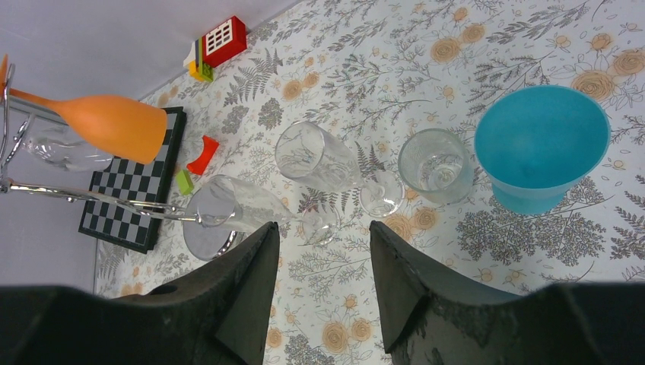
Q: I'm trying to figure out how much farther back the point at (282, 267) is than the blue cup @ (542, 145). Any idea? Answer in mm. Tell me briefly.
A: Just about 272 millimetres.
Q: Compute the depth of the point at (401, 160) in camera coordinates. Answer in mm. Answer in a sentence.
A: The point at (401, 160) sits about 343 millimetres away.
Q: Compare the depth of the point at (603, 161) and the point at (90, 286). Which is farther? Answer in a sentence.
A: The point at (90, 286) is further.
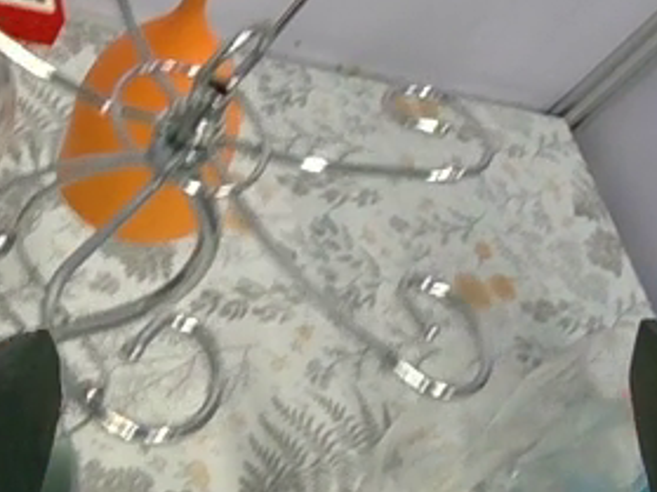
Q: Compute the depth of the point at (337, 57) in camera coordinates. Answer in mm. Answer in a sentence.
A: The point at (337, 57) sits about 971 millimetres away.
